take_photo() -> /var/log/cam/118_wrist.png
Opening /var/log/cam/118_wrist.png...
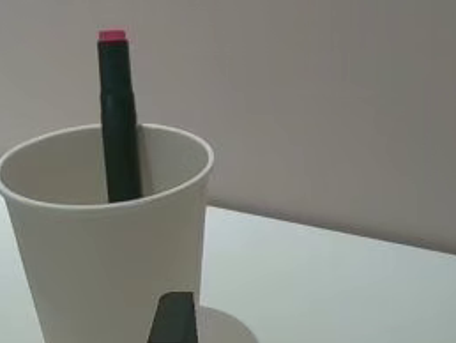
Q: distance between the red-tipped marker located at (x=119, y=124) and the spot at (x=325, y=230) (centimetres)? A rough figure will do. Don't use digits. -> twenty centimetres
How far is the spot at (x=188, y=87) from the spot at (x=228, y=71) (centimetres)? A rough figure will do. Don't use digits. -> three centimetres
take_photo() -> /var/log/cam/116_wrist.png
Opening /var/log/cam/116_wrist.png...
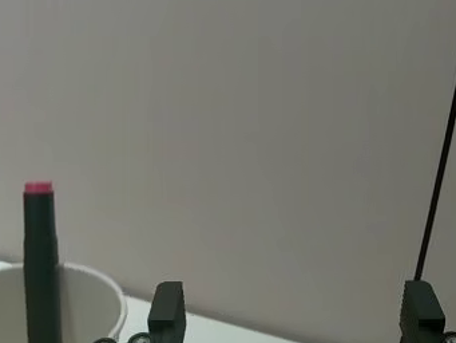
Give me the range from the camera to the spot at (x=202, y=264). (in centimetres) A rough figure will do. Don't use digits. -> forty-two centimetres
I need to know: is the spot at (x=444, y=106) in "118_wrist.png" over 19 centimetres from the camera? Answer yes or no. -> yes
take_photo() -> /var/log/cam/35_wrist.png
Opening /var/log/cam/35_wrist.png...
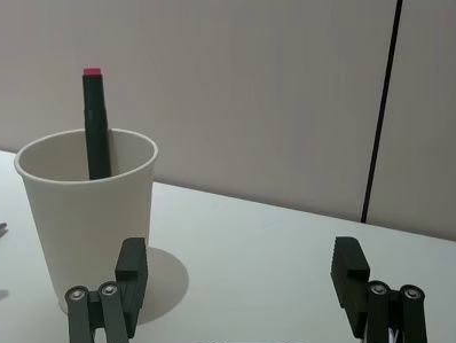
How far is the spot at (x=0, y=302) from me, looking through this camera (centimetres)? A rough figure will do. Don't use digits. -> thirty-two centimetres
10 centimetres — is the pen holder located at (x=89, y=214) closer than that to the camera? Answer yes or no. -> no
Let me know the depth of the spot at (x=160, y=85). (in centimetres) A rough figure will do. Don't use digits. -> forty-five centimetres
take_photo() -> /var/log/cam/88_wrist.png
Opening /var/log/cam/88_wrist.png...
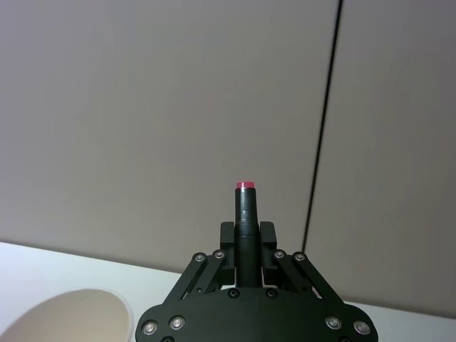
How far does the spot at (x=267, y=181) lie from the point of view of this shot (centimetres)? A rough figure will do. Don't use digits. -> thirty-two centimetres
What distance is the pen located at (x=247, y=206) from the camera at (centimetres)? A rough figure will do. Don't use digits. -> seventeen centimetres
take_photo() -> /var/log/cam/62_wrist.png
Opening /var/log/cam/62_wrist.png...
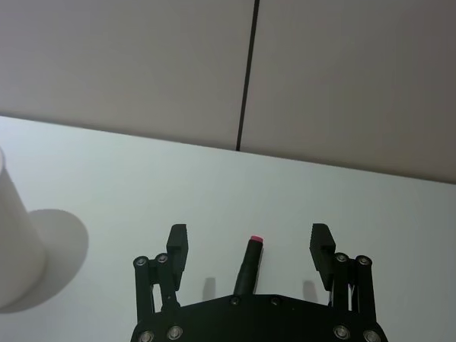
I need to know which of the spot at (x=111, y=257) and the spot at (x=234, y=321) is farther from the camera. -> the spot at (x=111, y=257)
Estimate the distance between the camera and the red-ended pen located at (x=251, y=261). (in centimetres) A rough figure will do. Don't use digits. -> twenty-six centimetres
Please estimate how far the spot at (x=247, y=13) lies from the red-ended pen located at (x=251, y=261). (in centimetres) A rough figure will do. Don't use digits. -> twenty-one centimetres
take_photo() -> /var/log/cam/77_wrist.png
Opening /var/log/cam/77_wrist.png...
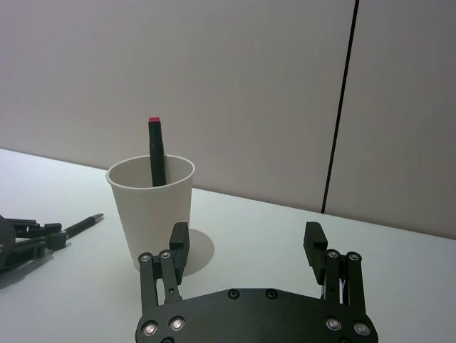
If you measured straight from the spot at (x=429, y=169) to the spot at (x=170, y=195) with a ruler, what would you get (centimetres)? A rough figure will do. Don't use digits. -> thirty-three centimetres
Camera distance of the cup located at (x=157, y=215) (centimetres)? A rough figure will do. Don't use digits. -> twenty-seven centimetres
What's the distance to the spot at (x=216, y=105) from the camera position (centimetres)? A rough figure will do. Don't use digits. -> forty-three centimetres
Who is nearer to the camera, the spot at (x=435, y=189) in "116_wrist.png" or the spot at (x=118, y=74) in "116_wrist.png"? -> the spot at (x=435, y=189) in "116_wrist.png"
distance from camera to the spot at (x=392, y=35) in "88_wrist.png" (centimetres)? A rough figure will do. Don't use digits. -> twenty-four centimetres
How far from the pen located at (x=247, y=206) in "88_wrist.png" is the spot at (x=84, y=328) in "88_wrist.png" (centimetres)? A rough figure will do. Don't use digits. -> eighteen centimetres
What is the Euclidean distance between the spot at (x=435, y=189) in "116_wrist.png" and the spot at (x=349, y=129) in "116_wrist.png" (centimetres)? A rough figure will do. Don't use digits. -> seven centimetres
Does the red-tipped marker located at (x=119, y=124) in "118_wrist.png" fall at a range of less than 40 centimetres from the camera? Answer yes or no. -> yes
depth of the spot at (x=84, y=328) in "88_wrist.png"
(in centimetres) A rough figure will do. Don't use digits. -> twenty-three centimetres
